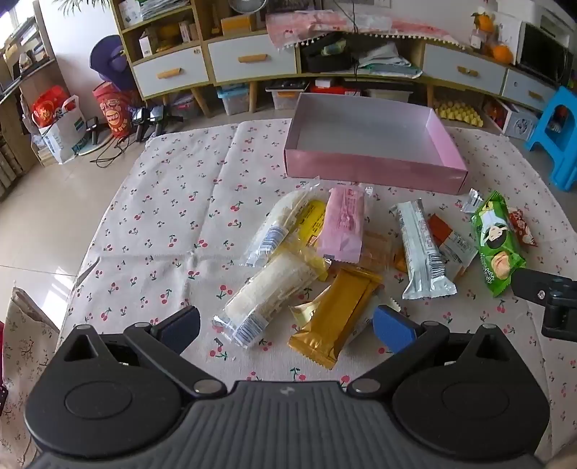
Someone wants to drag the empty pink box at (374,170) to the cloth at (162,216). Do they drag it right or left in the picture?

Left

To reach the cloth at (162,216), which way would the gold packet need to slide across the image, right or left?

Left

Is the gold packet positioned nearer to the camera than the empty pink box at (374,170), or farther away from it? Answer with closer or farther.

Closer

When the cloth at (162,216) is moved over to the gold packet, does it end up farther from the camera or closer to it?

Closer

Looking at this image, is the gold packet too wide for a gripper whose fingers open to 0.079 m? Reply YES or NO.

NO

